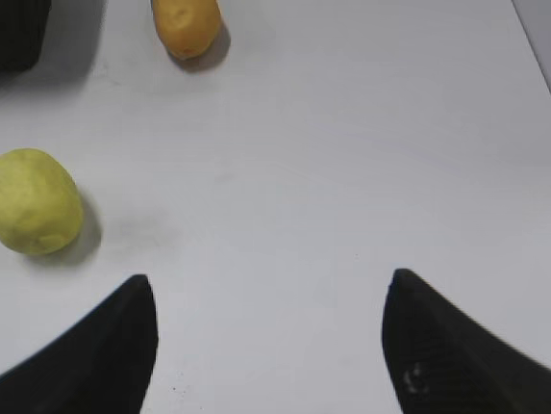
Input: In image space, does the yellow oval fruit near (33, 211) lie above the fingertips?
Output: yes
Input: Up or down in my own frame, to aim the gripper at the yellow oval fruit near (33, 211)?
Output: down
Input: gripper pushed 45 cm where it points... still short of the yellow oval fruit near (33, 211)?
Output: no
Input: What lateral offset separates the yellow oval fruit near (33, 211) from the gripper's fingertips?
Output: left: 15.7 cm
